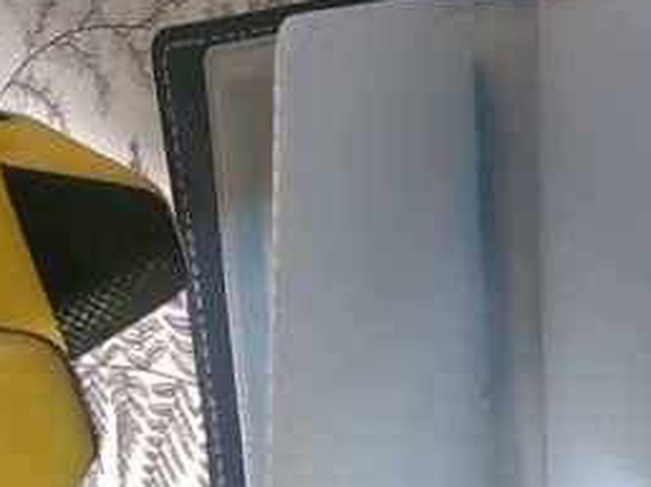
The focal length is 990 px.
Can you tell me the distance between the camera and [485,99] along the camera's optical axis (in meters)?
0.132

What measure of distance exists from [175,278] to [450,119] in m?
0.047

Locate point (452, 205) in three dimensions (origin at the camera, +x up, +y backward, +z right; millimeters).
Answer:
(5, -129, 17)

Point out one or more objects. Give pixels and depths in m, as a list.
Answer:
- sleeves (394,304): 0.121 m

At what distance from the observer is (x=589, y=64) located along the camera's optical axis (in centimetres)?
11.4

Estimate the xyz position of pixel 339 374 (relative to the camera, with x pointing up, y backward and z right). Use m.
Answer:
(-0.015, -0.118, 0.002)

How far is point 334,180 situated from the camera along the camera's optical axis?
0.383ft

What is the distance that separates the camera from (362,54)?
0.385ft

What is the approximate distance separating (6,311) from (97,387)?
0.365ft

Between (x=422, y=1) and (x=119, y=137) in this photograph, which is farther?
(x=119, y=137)

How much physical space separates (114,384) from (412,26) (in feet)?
0.491

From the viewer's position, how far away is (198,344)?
0.614ft

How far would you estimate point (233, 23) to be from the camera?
171mm

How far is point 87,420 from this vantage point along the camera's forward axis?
0.329ft

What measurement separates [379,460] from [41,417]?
0.139ft

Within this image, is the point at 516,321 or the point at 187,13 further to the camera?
the point at 187,13

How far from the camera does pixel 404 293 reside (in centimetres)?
12.3

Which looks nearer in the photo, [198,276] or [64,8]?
[198,276]
